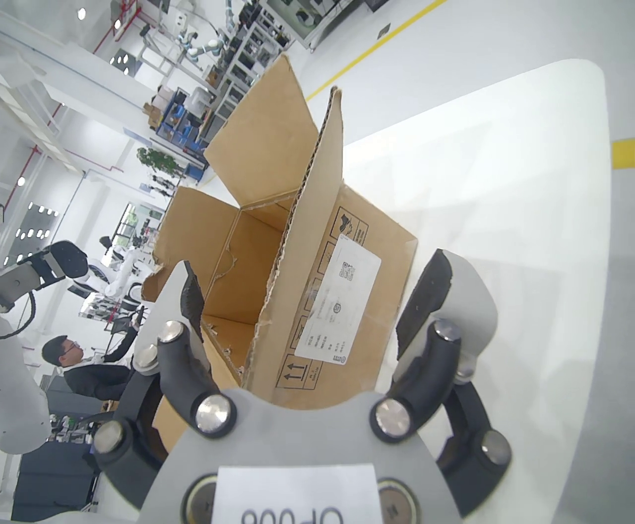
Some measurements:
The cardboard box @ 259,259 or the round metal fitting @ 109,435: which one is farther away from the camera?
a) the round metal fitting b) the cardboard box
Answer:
b
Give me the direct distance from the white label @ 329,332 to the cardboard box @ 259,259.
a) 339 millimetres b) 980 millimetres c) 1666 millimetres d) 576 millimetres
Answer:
a
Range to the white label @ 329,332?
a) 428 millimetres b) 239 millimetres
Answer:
b
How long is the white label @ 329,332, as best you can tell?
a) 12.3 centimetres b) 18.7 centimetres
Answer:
a
